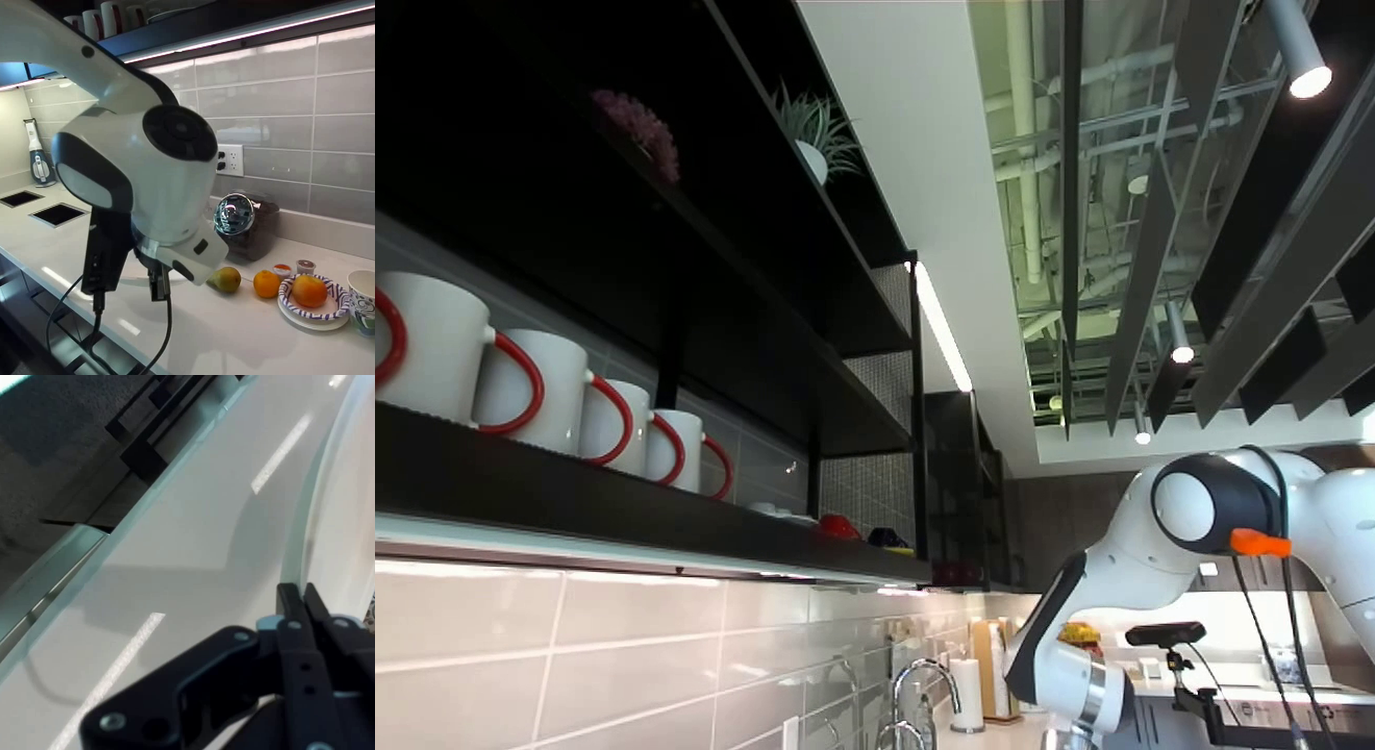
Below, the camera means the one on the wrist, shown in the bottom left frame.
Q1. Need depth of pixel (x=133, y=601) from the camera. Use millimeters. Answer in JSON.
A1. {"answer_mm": 332}

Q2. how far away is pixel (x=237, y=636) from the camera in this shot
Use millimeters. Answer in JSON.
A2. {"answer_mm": 119}

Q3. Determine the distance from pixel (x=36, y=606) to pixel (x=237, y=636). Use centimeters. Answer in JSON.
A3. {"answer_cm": 27.7}

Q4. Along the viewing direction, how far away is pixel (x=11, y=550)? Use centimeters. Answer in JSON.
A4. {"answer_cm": 111.7}

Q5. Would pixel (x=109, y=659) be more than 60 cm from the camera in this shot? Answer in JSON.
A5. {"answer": false}

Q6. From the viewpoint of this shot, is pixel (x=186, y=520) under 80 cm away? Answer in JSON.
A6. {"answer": true}

